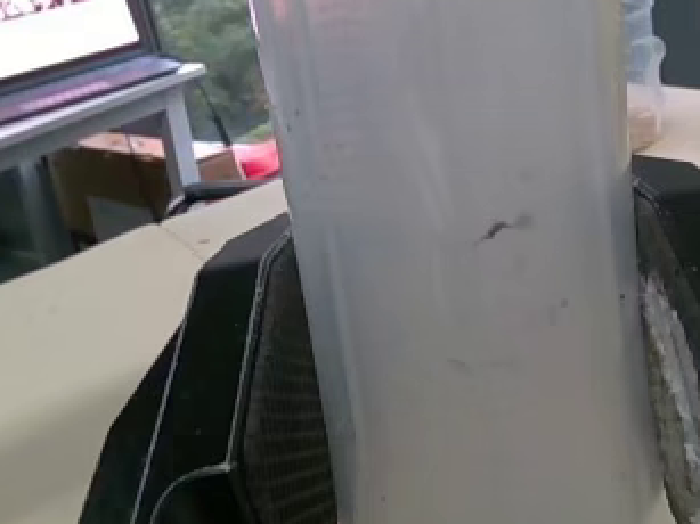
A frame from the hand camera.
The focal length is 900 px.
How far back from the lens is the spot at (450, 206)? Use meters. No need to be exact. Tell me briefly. Its depth is about 0.07 m.
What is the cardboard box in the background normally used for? Storing or carrying things
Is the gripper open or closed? The gripper is open, with its black jaws apart on either side of a cloudy plastic object.
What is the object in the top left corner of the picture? A laptop
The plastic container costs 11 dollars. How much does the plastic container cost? 11 dollars
